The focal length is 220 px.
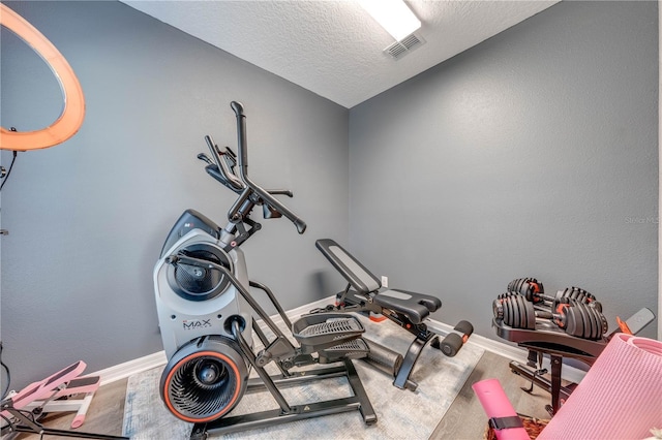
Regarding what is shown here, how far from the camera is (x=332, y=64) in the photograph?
2.10 meters

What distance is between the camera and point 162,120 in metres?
1.66

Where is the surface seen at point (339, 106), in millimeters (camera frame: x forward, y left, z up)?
(2818, -112, 1445)

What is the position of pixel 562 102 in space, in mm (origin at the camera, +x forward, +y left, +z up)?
(1502, -1572, 798)

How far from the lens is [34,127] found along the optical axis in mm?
1271

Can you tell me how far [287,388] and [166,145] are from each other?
6.32 feet

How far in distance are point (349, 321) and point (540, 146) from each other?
5.99 feet

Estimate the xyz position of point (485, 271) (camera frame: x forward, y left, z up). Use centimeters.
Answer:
(183, -128, -43)

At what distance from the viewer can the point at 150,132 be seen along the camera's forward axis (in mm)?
1615

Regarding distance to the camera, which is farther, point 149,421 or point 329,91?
point 329,91

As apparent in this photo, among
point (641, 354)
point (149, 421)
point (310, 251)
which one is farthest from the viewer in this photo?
point (310, 251)

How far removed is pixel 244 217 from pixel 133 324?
1273 millimetres

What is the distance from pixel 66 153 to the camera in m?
1.35

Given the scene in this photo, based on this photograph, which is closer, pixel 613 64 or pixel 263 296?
pixel 613 64

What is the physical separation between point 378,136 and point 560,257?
1.92 meters

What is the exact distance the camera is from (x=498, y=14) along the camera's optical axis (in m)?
1.59

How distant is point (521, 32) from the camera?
1.65 metres

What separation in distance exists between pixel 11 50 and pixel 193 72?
901 millimetres

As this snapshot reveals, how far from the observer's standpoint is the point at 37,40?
3.22 feet

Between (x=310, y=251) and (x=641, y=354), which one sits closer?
(x=641, y=354)

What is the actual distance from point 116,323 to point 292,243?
1.44m

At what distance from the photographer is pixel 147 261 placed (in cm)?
162

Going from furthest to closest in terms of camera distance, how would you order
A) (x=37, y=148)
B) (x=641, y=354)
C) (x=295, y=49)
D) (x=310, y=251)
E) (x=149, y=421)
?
(x=310, y=251) → (x=295, y=49) → (x=149, y=421) → (x=37, y=148) → (x=641, y=354)
